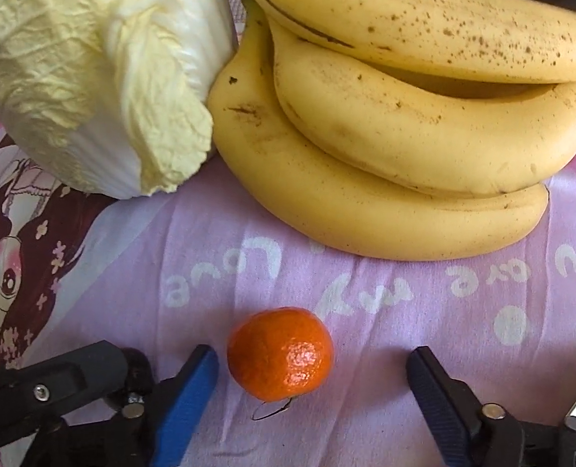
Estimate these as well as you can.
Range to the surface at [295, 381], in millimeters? Around 90 mm.
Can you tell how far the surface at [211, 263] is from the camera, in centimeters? Around 13.3 cm.
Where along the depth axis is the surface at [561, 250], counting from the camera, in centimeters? Around 11.8 cm.
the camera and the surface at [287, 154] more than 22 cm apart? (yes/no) No.
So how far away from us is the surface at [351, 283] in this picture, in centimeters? Around 12.6 cm.
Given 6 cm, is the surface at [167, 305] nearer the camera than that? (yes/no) No.
